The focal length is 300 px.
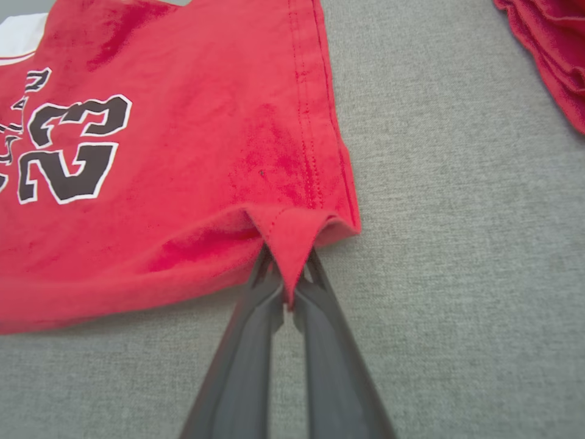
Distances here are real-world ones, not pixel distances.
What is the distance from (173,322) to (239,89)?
0.14m

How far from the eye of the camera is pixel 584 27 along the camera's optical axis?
0.14m

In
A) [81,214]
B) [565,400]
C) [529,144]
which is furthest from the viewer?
[81,214]

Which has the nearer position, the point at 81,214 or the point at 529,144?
the point at 529,144

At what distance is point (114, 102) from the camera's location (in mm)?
211

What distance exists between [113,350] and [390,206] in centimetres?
15.0

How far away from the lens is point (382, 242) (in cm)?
13.7

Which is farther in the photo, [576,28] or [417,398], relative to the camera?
[576,28]

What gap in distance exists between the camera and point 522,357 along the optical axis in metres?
0.11

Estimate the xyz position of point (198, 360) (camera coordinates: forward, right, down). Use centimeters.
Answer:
(13.3, -4.2, 6.3)

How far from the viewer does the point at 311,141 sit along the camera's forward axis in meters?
0.16

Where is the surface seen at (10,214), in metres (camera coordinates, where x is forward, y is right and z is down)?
(0.183, -0.185, -0.003)

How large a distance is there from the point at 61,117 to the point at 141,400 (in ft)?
0.66

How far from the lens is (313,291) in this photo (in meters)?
0.08

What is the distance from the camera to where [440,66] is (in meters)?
0.17

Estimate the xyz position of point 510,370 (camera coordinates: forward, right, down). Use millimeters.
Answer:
(112, 80, 55)

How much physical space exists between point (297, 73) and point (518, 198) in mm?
137

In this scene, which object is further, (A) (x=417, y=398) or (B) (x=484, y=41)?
(B) (x=484, y=41)

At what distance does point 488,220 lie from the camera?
0.436 feet

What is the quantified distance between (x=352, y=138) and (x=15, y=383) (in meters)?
0.22

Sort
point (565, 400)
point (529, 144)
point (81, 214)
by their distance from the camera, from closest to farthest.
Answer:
1. point (565, 400)
2. point (529, 144)
3. point (81, 214)

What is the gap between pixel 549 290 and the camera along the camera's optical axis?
11.9cm

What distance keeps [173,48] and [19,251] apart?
0.590 ft
